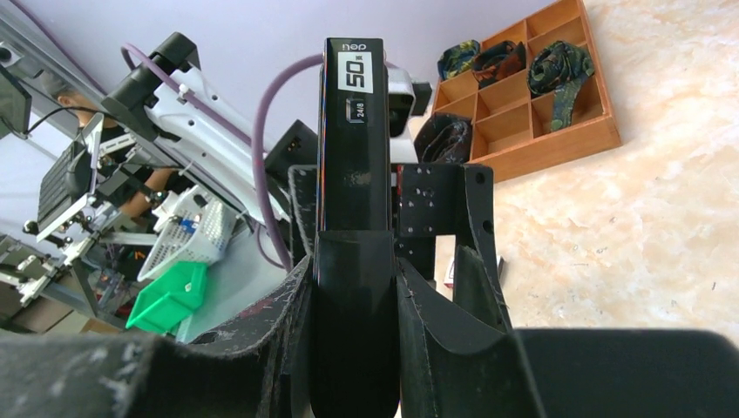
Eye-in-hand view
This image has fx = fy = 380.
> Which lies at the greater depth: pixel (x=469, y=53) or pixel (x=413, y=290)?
pixel (x=469, y=53)
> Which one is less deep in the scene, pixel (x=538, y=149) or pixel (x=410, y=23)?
pixel (x=538, y=149)
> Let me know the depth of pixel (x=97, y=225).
114.7in
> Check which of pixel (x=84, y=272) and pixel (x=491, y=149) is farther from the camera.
pixel (x=84, y=272)
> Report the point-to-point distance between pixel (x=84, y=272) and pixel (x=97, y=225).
26.9in
